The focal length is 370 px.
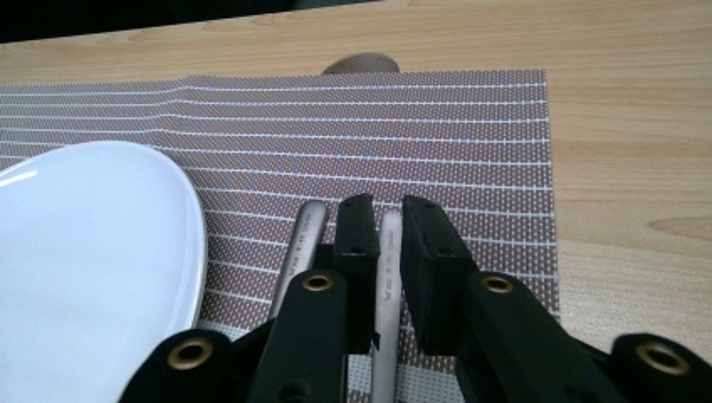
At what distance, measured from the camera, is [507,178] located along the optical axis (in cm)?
15.5

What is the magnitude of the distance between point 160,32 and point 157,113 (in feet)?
0.378

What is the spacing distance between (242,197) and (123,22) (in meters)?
1.379

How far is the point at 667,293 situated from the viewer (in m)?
0.118

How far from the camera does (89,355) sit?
14.6cm

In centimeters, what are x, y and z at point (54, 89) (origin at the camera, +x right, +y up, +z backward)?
(-24.3, 9.0, -29.2)

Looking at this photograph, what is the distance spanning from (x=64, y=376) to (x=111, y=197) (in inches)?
3.47

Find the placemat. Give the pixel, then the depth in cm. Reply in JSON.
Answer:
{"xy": [471, 143], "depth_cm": 16.9}

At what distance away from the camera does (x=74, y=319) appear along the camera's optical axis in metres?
0.157

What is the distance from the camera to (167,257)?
0.526 feet

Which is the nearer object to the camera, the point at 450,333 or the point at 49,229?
the point at 450,333

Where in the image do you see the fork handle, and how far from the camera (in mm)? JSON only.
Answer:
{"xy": [304, 234], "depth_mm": 156}

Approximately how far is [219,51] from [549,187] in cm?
24.1

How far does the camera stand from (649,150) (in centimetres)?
14.8

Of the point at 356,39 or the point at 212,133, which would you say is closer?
the point at 212,133

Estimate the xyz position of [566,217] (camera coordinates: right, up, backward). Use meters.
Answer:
(0.081, -0.006, -0.140)

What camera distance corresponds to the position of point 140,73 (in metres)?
0.277

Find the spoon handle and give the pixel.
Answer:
(387, 252)

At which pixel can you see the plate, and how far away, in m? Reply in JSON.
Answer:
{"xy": [91, 252], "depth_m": 0.177}

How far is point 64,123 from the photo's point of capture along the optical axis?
259 mm

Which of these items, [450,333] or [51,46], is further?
[51,46]
